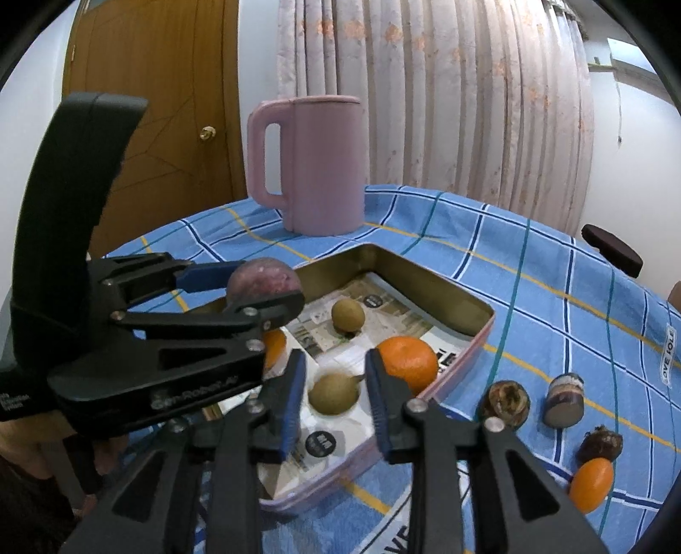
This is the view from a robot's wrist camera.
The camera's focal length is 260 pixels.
If a gripper carried one of them right in front of its camera, which would leave more of the scene visible, the small brownish-green fruit located at [348, 316] or the pink jug?

the small brownish-green fruit

Suppose one were moved onto the camera's line of sight to the other, both keeping their distances. Which of the pink jug or the orange located at [410, 358] would do the blocking?

the orange

Which way would a fan aimed from the orange located at [410, 358] at the purple fruit located at [261, 278] push the air, left or right as seen by the camera?

left

If you moved each item into the custom-cut foam slot meant for the other, which would drop in easily, the small brownish-green fruit located at [348, 316] or the pink jug?

the small brownish-green fruit

Suppose someone stood far beyond both objects, looking straight back toward the camera. Which would be farther from them, the purple fruit located at [261, 278] or the pink jug?

the purple fruit

